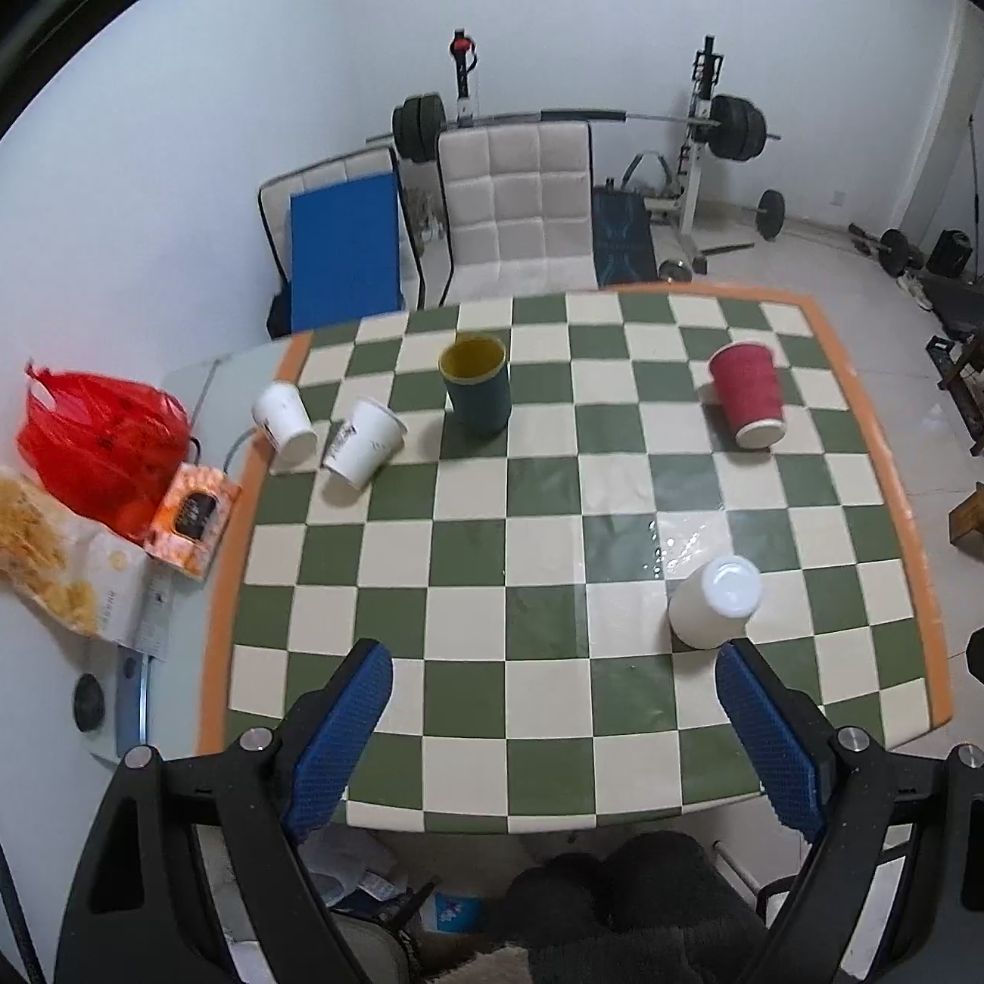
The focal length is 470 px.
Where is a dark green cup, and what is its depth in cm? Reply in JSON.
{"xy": [474, 367], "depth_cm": 48.2}
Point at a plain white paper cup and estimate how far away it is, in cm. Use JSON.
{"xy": [281, 415], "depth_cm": 48.4}
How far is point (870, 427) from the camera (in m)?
0.527
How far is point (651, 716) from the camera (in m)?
0.389
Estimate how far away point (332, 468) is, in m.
0.456
